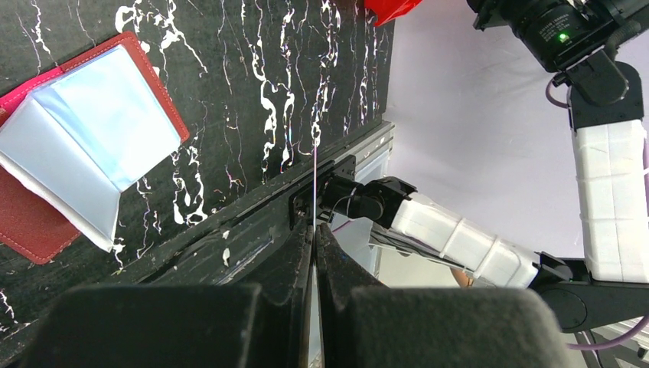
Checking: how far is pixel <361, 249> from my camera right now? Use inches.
34.0
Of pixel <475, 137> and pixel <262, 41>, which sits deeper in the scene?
pixel <475, 137>
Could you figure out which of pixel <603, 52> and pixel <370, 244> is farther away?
pixel <370, 244>
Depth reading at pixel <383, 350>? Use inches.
1.2
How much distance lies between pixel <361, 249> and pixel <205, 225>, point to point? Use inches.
21.7
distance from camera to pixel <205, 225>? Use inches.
15.1
